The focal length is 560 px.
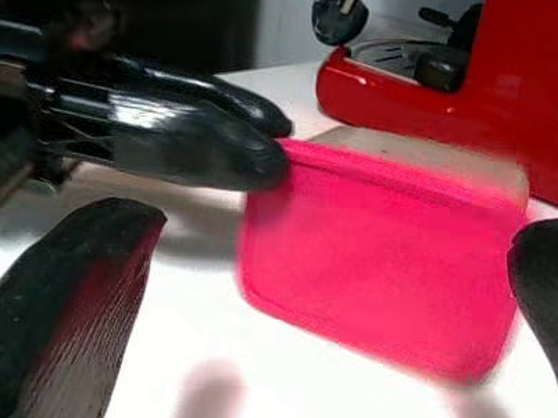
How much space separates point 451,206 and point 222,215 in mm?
131

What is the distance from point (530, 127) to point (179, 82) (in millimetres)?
228

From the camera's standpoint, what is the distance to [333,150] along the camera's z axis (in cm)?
17.1

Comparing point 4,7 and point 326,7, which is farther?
point 326,7

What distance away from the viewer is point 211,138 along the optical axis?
0.164m

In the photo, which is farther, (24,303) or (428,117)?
(428,117)

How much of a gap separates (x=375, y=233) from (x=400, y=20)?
50.7 cm

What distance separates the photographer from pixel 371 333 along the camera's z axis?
0.188 meters

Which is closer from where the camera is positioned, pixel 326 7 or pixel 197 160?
pixel 197 160

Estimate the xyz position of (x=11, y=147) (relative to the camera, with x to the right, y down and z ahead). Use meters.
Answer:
(-0.082, -0.019, 0.173)

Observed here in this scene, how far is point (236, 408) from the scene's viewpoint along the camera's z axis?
0.171 meters

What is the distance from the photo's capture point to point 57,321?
0.065 meters

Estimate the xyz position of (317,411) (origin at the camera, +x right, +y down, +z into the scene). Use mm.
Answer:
(12, 61, 173)

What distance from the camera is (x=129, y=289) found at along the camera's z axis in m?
0.090

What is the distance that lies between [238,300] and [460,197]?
96 mm

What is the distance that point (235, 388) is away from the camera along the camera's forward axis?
0.177m

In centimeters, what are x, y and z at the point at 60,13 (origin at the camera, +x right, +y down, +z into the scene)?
(-6.7, -6.0, 17.1)

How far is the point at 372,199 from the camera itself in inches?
6.59

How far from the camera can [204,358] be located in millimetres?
187

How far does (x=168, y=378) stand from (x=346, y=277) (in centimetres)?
6.4

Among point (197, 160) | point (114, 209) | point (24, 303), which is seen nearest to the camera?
point (24, 303)

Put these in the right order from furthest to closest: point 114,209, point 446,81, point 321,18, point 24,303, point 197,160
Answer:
point 321,18, point 446,81, point 197,160, point 114,209, point 24,303

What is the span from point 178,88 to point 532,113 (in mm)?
227
